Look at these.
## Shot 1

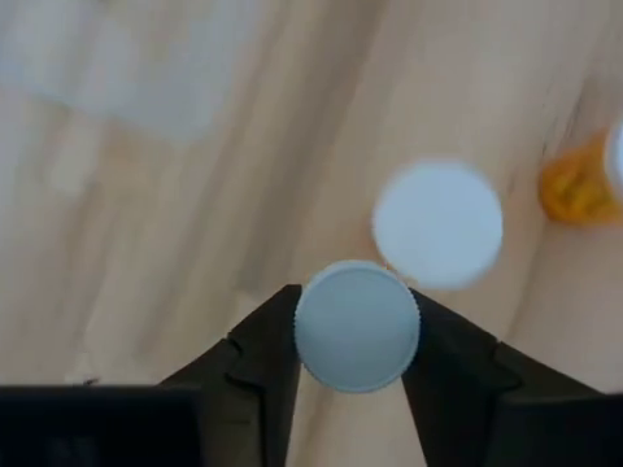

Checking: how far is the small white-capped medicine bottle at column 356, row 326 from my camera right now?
8.7 cm
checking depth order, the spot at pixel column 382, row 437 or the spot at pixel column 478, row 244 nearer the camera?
the spot at pixel column 478, row 244
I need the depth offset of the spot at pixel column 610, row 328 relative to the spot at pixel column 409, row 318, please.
12.2 cm
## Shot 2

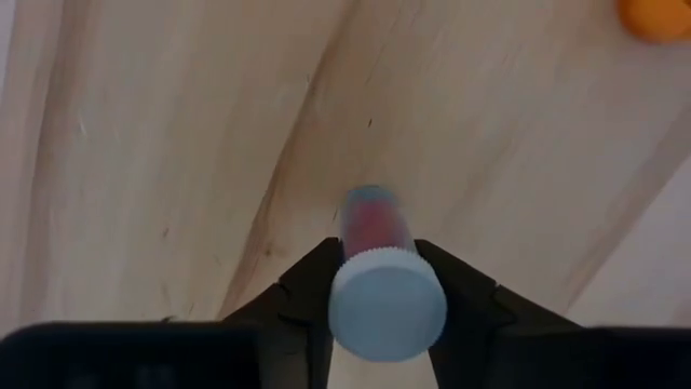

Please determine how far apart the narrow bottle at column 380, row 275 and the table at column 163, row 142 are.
10.0 cm
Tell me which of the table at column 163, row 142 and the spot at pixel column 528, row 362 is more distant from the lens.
the table at column 163, row 142
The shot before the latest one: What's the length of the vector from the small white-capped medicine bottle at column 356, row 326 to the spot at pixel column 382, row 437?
15.1 cm
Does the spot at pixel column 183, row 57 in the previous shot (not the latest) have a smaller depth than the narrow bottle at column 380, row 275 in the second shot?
no
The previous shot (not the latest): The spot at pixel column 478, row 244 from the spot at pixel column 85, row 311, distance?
19.8 cm
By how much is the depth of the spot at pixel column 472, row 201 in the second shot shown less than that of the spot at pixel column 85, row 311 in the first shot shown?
8.0 cm
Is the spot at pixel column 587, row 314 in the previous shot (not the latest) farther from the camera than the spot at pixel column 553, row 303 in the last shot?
yes
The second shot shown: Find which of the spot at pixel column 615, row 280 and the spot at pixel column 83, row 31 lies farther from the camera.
the spot at pixel column 615, row 280
